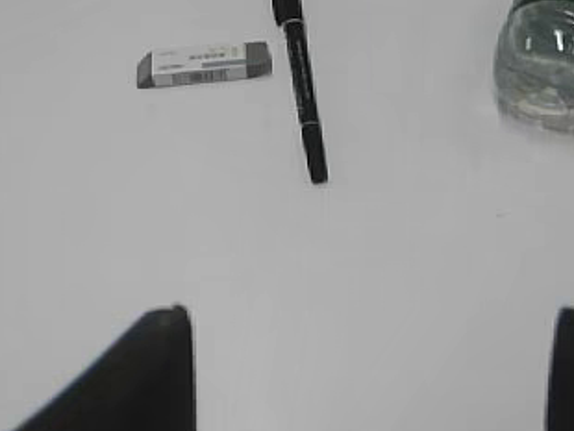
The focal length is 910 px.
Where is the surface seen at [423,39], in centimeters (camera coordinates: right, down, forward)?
(6.8, -8.8, 44.6)

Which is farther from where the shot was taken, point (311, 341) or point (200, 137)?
point (200, 137)

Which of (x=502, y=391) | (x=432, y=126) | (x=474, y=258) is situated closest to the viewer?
(x=502, y=391)

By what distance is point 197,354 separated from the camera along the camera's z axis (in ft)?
1.226

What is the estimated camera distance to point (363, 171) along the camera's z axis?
410 mm

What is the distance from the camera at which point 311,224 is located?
0.398 m

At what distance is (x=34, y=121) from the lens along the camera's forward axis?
0.442 metres

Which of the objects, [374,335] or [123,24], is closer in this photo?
[374,335]

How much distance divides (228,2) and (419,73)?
11.0 cm

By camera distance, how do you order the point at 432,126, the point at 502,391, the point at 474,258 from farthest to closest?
the point at 432,126
the point at 474,258
the point at 502,391

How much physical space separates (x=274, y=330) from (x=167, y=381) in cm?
26.9

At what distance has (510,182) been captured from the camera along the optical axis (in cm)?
40.0

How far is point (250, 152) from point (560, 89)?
0.142 meters

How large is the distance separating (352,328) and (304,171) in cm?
7.9

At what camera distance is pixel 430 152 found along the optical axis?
41.2 centimetres

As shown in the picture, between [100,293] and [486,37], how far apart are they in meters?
0.220

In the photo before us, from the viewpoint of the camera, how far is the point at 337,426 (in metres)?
0.353

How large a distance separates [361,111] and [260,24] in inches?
3.03

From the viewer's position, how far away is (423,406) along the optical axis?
35.4 cm

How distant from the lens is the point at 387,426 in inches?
13.82

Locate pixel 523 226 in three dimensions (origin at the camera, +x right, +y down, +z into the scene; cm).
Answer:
(10.2, 0.5, 38.8)

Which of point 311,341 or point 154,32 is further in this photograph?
point 154,32

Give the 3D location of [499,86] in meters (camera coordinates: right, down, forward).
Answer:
(0.096, -0.059, 0.406)
